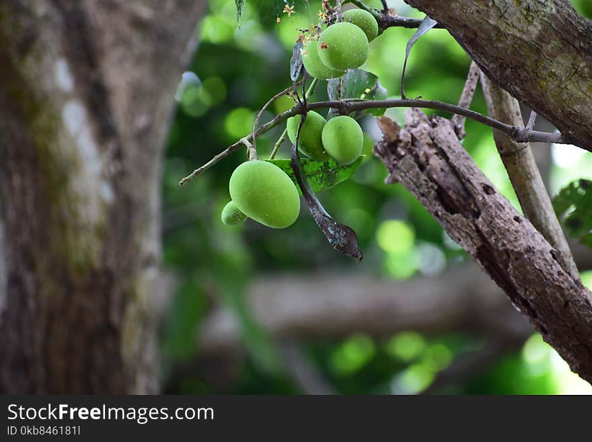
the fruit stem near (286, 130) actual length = 54 millimeters
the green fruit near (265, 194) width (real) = 43 millimeters
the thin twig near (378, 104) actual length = 213 millimeters
